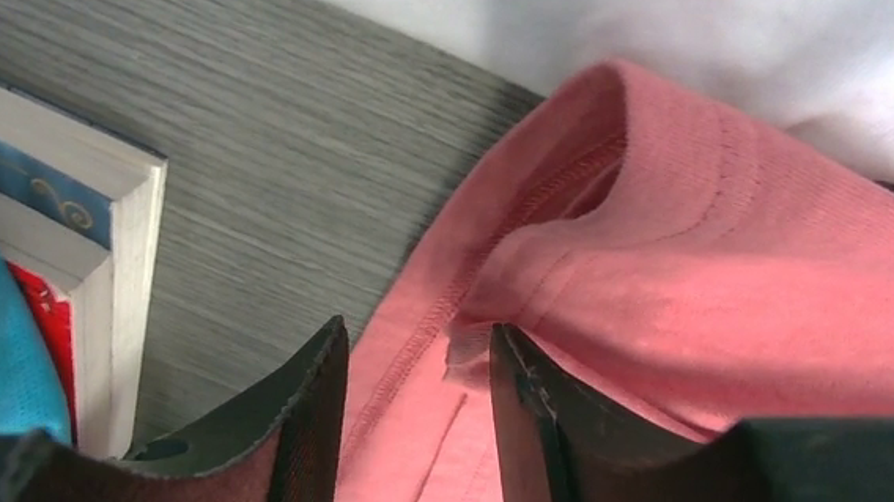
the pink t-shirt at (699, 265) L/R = Right
